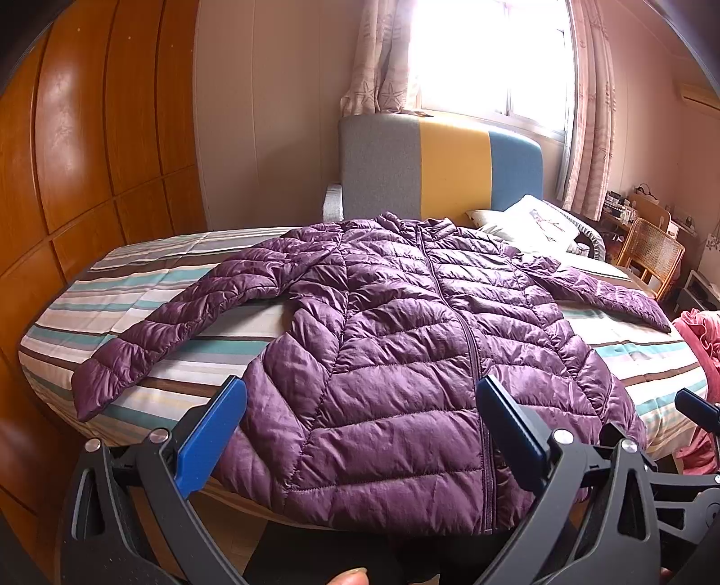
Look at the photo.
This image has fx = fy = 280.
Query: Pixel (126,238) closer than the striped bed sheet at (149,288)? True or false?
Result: false
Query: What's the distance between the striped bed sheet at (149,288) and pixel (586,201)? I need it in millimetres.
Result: 2131 millimetres
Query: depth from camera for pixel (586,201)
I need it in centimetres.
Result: 124.0 centimetres
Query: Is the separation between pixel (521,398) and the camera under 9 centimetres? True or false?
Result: false
